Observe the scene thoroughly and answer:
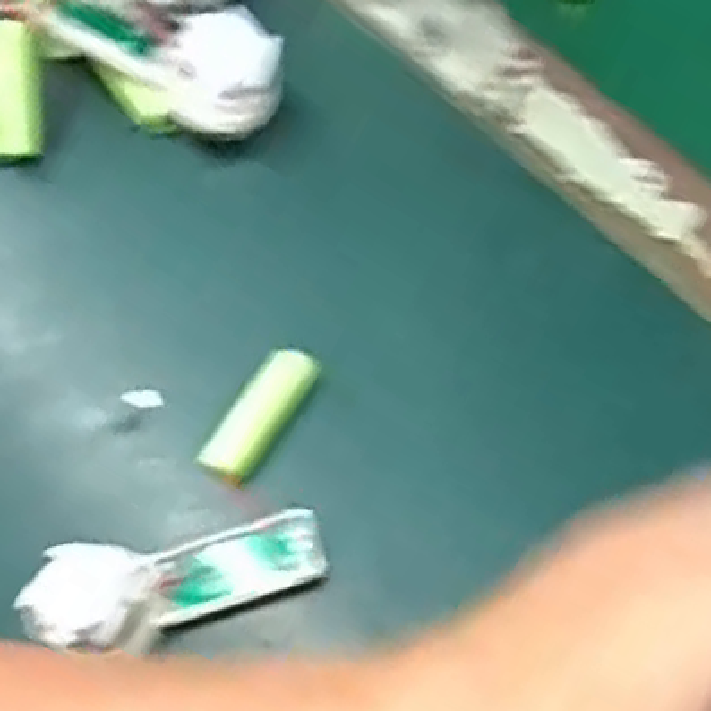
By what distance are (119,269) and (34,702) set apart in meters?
0.219

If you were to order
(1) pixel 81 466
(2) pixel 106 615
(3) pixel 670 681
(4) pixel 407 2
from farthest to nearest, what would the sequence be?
(4) pixel 407 2
(1) pixel 81 466
(2) pixel 106 615
(3) pixel 670 681

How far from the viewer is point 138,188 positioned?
48.5 centimetres

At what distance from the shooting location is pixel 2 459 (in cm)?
45.0

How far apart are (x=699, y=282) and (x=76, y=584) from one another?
24.4 cm

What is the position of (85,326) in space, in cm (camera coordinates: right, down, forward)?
(-10.2, -1.0, 46.9)

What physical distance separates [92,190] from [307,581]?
0.183 metres

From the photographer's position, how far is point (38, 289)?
47.5 cm

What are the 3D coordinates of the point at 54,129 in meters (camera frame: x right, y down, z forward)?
(-0.117, -0.087, 0.493)

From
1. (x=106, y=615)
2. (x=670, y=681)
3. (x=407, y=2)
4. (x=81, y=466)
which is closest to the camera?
(x=670, y=681)

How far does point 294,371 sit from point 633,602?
0.634 ft

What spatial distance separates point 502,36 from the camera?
1.639 ft

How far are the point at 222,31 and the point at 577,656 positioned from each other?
290 mm

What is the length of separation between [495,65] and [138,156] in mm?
145

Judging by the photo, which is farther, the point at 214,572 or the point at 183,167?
the point at 183,167

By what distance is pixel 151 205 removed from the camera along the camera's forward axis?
0.484 meters

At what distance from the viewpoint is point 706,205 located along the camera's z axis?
1.521 feet

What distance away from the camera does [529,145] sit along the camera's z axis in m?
0.469

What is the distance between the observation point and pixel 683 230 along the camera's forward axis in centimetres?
45.4

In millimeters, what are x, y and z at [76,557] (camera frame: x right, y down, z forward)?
(-90, 66, 395)

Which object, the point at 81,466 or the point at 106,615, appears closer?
the point at 106,615

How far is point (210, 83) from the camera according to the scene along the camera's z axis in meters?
0.472

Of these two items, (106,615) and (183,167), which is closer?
(106,615)
